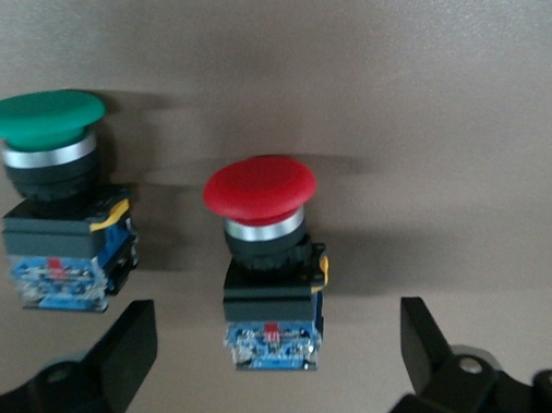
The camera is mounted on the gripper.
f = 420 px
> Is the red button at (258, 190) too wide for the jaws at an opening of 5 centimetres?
no
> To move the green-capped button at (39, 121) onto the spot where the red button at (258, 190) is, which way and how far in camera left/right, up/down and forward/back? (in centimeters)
right by 7.0 centimetres, down by 2.2 centimetres, forward by 0.5 centimetres
